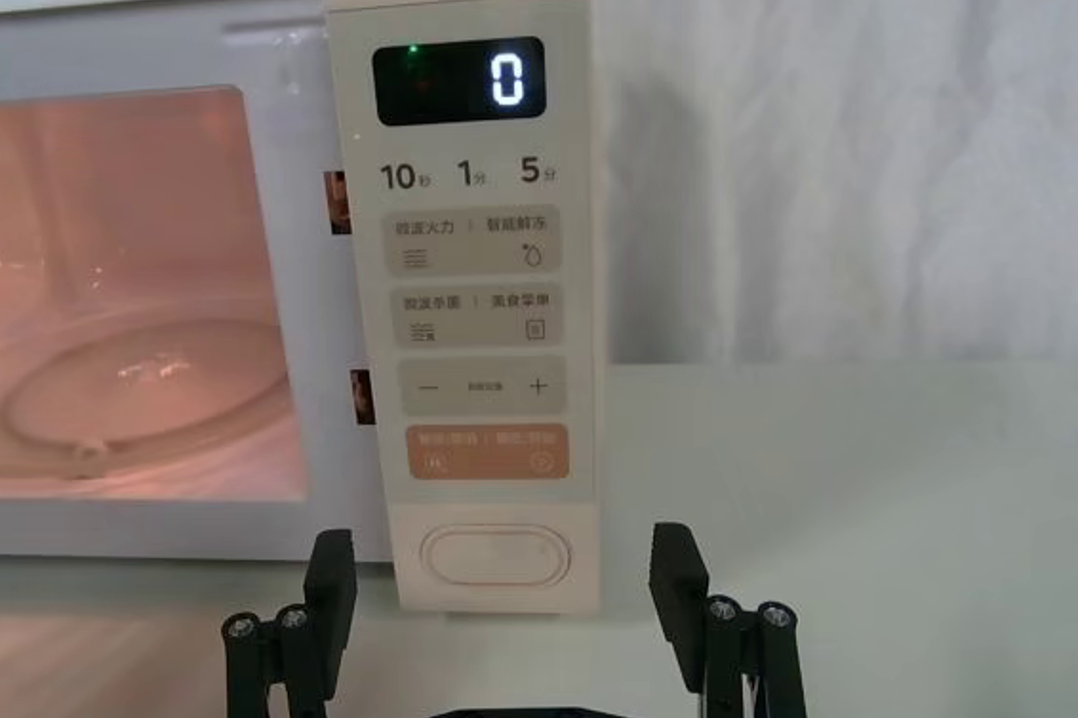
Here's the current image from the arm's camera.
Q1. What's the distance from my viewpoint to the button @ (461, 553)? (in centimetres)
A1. Approx. 28.9 centimetres.

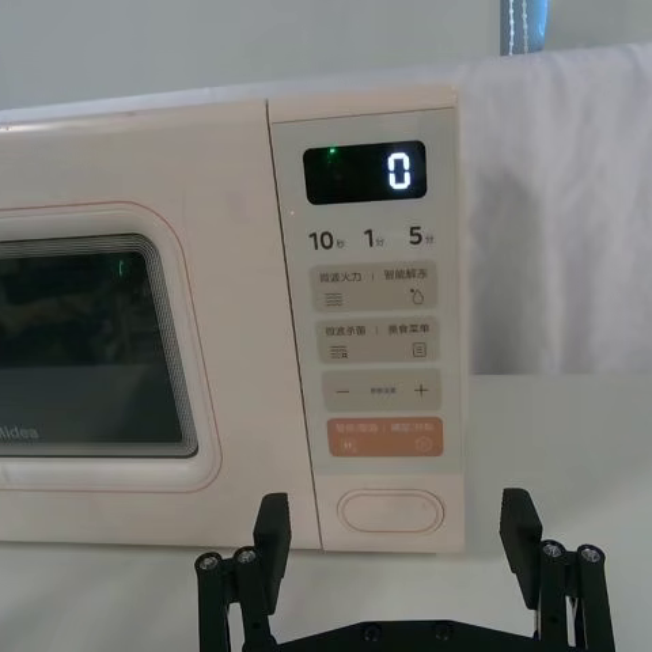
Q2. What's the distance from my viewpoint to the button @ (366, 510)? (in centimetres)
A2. Approx. 28.9 centimetres.

